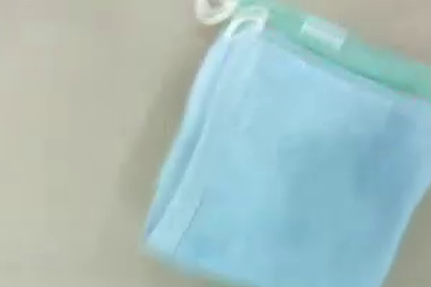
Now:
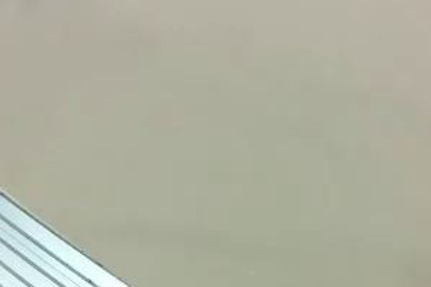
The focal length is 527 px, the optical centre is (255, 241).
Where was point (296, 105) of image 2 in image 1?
[99, 21]
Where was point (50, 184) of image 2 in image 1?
out of view
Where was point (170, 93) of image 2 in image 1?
out of view
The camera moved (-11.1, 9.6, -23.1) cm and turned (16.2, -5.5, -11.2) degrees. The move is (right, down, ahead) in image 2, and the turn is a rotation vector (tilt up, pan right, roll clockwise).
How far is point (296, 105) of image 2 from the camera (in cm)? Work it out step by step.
In image 1: (99, 21)
Lens distortion: too large to triangulate
Depth ≈ 65.1 cm
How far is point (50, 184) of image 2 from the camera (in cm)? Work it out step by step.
In image 1: out of view, so can't triangulate
Depth ≈ 63.6 cm
